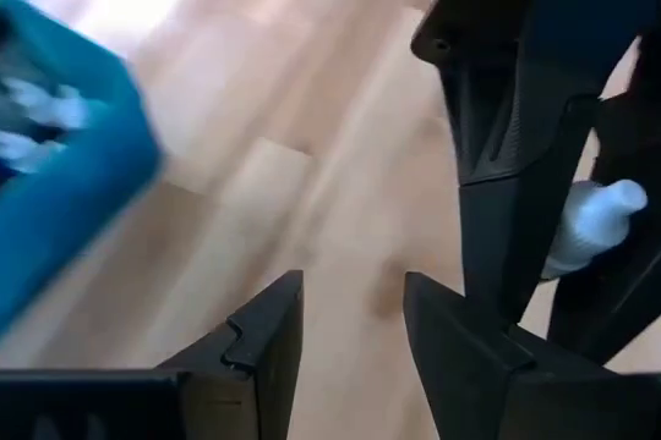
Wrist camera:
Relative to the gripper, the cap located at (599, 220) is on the right.
